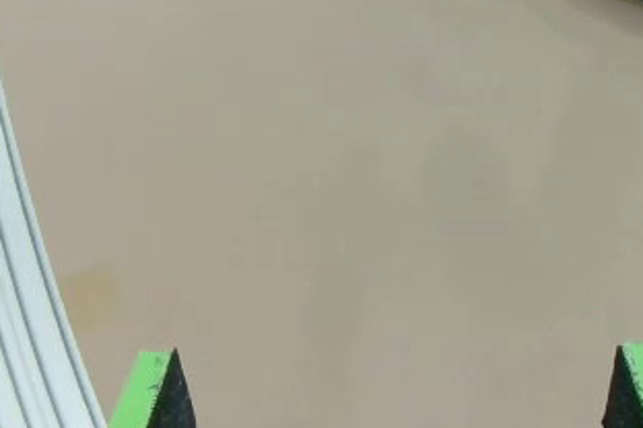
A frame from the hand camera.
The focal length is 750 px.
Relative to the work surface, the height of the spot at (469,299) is 0.0 centimeters.
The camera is 48.5 centimeters above the work surface.
